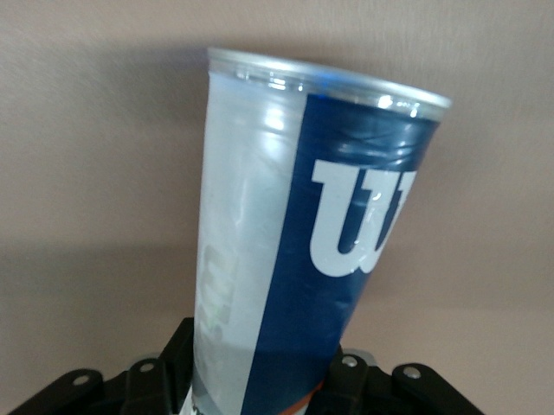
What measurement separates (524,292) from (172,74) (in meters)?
0.210

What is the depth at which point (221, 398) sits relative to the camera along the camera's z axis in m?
0.115

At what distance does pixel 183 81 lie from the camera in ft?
0.493

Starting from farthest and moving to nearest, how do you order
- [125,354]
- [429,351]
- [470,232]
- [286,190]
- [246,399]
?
[125,354]
[429,351]
[470,232]
[246,399]
[286,190]

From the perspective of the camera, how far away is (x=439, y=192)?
6.34 inches

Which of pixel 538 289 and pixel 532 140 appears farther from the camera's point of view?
pixel 538 289

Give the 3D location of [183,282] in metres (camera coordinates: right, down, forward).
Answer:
(-0.055, 0.043, 0.193)

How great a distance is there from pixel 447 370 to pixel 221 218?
0.187 m

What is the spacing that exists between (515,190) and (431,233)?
0.042 meters

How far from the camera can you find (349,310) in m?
0.113

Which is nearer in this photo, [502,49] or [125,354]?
[502,49]

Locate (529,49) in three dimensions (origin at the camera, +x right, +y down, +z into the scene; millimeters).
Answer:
(102, -65, 135)

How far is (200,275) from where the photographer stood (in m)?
0.113

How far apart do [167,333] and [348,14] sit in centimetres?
20.0

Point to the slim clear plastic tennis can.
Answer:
[304, 250]

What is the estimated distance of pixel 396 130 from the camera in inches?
3.37

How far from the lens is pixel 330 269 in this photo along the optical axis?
0.098 m

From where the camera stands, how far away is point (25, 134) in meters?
0.166
